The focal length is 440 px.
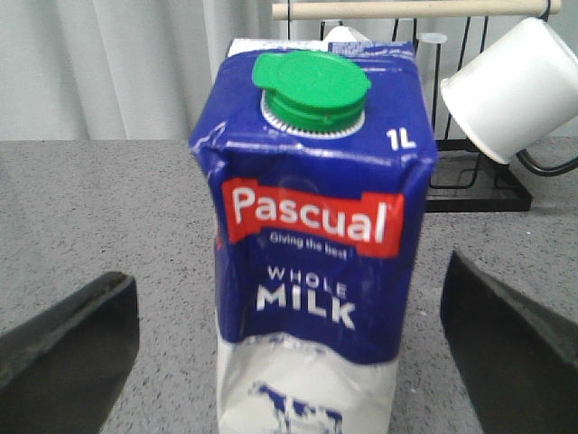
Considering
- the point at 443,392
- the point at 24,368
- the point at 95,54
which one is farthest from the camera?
the point at 95,54

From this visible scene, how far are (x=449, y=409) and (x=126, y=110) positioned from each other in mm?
487

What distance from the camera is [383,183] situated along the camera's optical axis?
0.123 metres

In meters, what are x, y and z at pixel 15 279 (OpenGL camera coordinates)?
(-0.222, -0.067, -0.362)

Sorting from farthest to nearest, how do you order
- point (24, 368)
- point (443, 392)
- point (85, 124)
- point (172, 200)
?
point (85, 124) > point (172, 200) > point (443, 392) > point (24, 368)

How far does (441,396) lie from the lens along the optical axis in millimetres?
268

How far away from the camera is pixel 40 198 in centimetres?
46.8

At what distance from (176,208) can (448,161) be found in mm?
309

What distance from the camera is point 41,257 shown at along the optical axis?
0.386m

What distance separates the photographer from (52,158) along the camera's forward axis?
0.543 metres

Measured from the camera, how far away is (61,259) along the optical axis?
0.383 metres

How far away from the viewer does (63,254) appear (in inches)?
15.33

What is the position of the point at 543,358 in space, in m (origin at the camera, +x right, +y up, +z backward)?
(0.039, -0.025, -0.069)

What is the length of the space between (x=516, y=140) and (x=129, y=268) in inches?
13.22

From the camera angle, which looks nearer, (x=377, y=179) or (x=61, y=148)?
(x=377, y=179)

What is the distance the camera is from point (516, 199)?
42.6 cm

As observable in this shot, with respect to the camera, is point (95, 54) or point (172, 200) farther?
point (95, 54)

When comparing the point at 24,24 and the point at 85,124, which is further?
the point at 85,124

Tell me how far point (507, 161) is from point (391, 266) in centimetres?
30.2

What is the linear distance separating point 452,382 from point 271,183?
21.6 centimetres

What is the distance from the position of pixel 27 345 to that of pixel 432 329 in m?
0.290

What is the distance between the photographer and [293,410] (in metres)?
0.180

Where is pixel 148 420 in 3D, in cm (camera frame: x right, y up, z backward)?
(-8.2, -13.0, -25.9)
